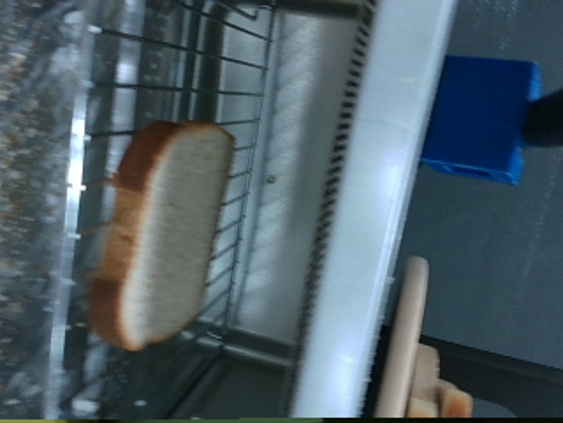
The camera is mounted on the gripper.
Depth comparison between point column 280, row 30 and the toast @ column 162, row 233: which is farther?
point column 280, row 30
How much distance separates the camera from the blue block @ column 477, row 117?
24 centimeters
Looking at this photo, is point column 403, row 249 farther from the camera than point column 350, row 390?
yes
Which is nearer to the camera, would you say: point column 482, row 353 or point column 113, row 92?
point column 113, row 92
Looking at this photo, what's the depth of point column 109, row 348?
33 centimeters
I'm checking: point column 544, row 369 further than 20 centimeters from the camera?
yes
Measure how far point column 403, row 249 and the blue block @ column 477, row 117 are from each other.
29 centimeters
